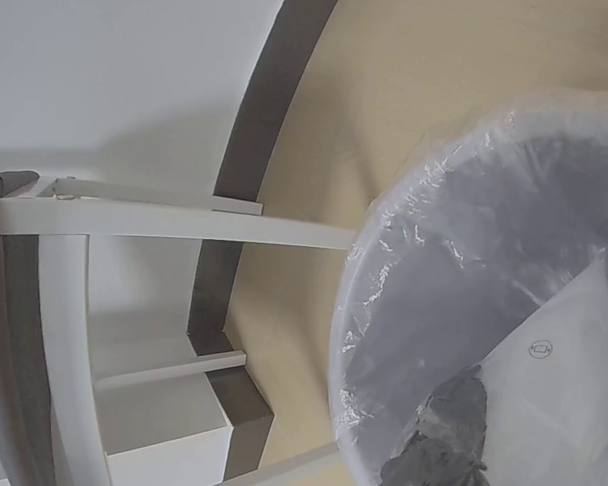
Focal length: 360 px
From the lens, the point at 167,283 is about 81.0 centimetres away.
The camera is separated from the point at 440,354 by 20.7 centimetres.
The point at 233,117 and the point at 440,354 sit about 64.1 centimetres from each other.
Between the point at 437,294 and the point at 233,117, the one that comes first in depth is the point at 437,294.
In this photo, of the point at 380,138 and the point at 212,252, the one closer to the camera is the point at 380,138.
